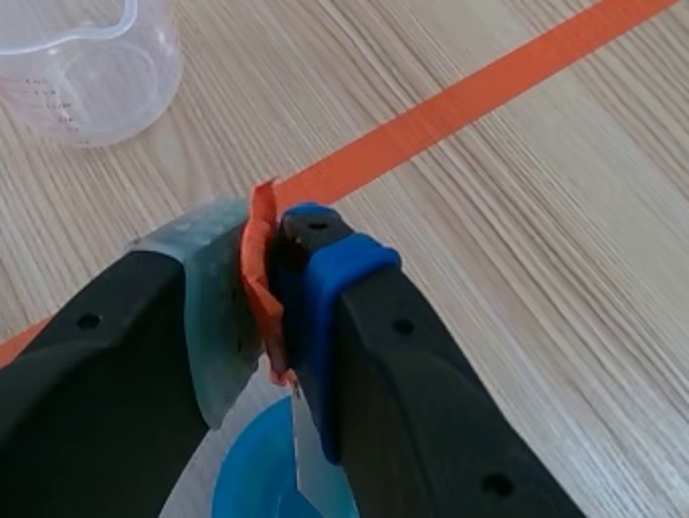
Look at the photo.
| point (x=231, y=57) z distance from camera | 37.3 cm. |
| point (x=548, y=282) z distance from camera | 32.2 cm. |
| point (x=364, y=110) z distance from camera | 35.8 cm. |
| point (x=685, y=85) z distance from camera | 35.5 cm. |
